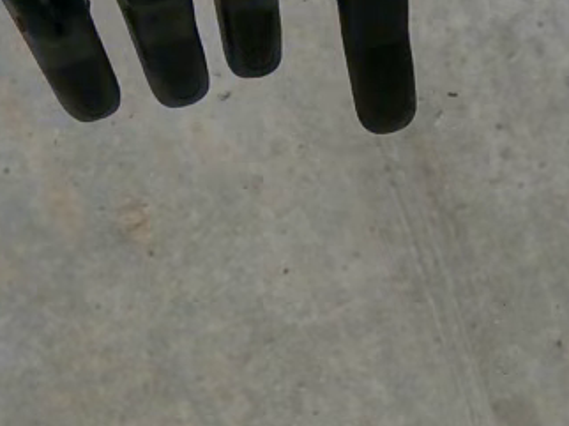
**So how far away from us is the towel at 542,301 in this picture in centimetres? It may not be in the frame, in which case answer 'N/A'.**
N/A

**camera to the concrete floor at 253,382 distance pls
(Unit: centimetres)
It may not be in the frame, in which case answer 'N/A'.**
64.1

